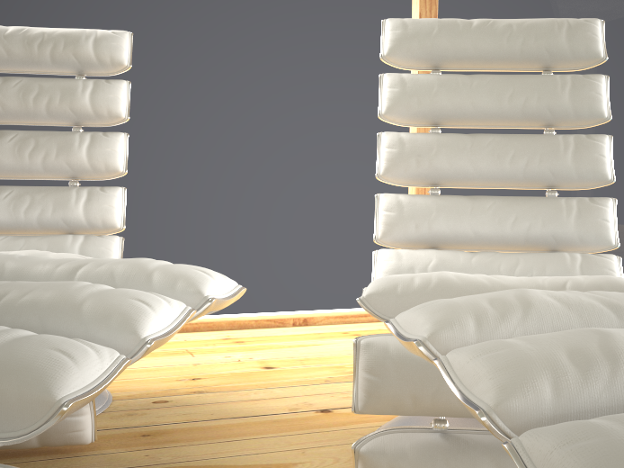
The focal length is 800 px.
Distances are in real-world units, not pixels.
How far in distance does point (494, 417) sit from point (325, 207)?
2.33 meters

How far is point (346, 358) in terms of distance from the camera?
2447 mm

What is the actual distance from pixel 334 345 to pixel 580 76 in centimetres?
119

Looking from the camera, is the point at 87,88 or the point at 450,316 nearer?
the point at 450,316

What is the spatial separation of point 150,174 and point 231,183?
11.2 inches

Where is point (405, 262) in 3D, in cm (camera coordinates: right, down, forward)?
(21, 6, 179)

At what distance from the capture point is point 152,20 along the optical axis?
2.73 m

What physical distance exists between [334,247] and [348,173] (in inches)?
11.1

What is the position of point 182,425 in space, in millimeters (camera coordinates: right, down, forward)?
(-286, 424, 1807)

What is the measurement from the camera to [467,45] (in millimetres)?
1962

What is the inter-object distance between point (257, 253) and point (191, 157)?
0.42 m

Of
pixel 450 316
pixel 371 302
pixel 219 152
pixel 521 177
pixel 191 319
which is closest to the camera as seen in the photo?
pixel 450 316

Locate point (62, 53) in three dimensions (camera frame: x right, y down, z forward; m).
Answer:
(-0.70, -0.51, 2.25)

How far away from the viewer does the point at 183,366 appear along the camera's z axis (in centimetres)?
234

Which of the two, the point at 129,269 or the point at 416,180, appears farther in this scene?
the point at 416,180

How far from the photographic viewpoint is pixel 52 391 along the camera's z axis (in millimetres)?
779

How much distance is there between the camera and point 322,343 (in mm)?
2661

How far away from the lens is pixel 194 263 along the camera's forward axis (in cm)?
284

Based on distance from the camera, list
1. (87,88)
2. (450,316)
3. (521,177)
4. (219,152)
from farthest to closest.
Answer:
(219,152), (87,88), (521,177), (450,316)

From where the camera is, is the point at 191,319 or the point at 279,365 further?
the point at 279,365

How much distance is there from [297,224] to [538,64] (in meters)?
1.22

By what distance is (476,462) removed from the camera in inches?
50.2

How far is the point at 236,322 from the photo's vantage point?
9.45ft
